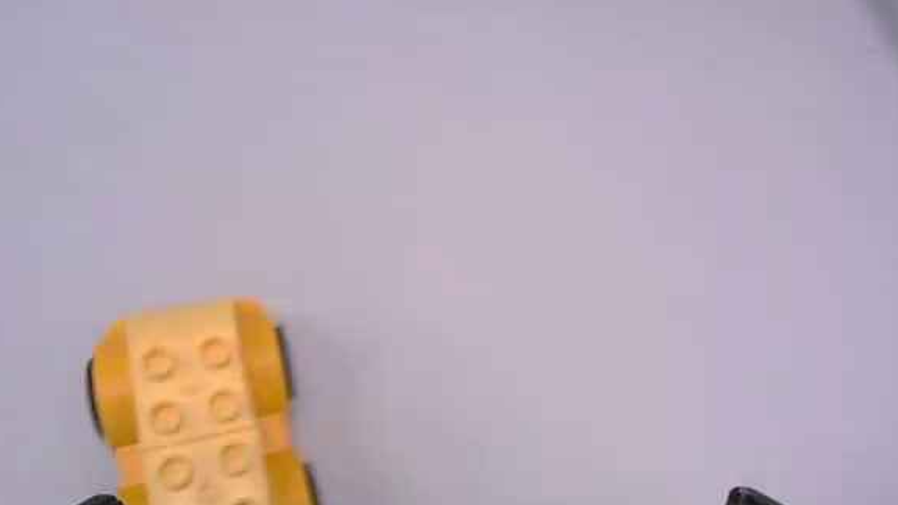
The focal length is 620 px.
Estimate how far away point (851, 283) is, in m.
0.306
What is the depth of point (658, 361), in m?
0.263
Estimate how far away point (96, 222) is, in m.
0.229
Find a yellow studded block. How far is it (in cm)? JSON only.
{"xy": [189, 382], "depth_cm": 17.7}
